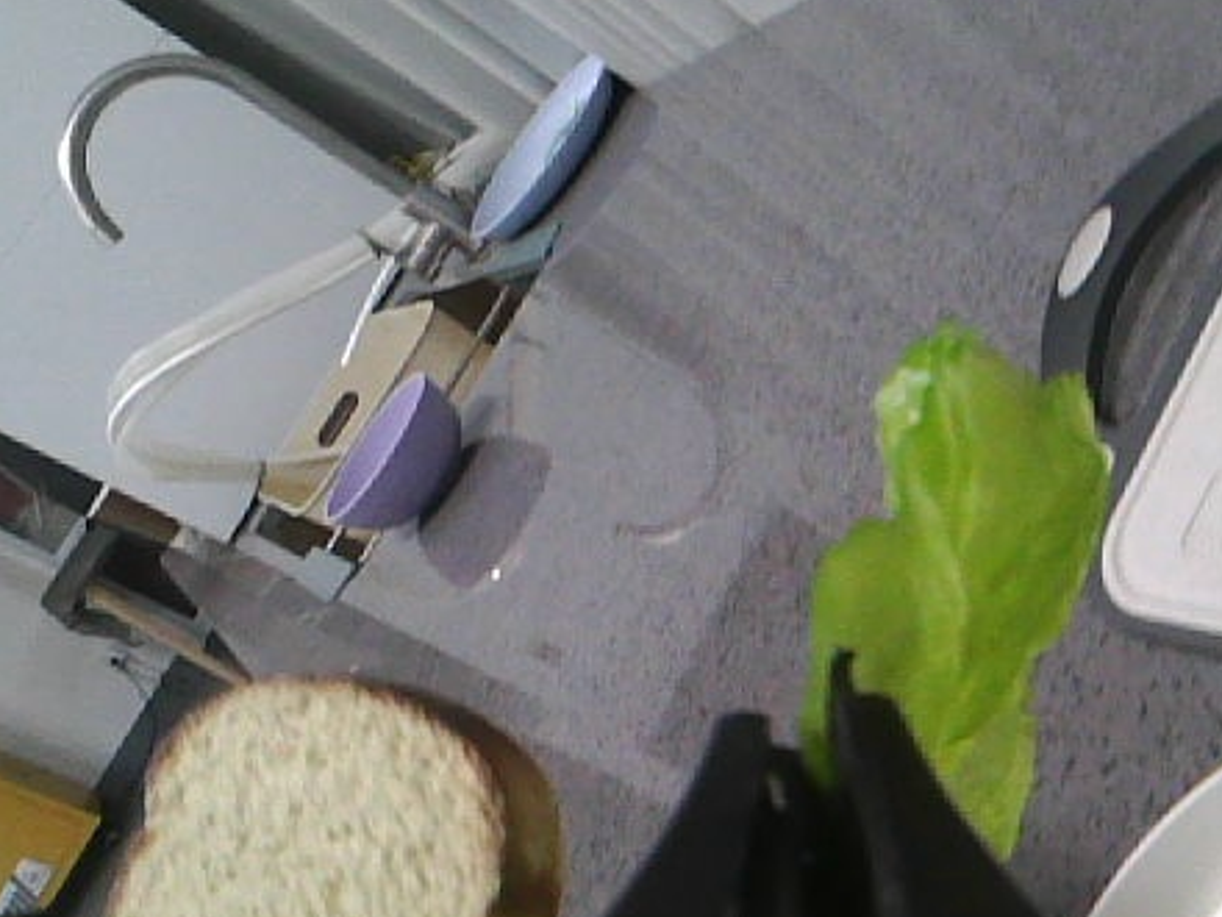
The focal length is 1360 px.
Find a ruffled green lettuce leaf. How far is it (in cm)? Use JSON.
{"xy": [976, 554], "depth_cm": 13.0}
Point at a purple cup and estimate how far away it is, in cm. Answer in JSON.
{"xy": [401, 445], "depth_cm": 99.9}
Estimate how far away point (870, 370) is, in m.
0.588
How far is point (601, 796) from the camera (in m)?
0.571
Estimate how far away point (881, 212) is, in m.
0.668
